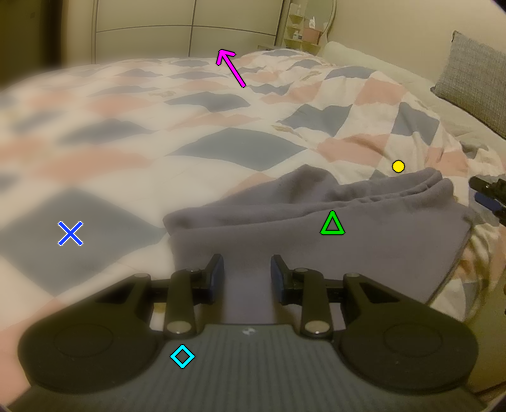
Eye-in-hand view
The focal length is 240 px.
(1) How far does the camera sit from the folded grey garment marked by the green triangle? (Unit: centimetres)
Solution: 20.7 cm
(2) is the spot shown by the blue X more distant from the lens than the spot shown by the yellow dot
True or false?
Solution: False
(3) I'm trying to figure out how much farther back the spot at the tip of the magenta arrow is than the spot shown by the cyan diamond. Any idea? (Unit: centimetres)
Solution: 183.6 cm
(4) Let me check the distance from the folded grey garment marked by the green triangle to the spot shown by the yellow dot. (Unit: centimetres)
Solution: 31.6 cm
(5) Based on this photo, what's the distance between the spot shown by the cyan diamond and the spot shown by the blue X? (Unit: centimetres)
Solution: 20.9 cm
